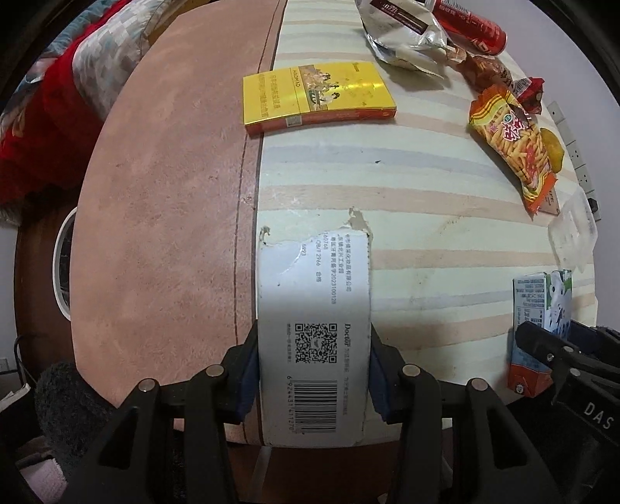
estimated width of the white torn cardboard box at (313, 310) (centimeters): 4
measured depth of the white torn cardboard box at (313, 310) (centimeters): 9
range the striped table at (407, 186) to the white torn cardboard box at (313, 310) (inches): 4
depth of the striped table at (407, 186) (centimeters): 13
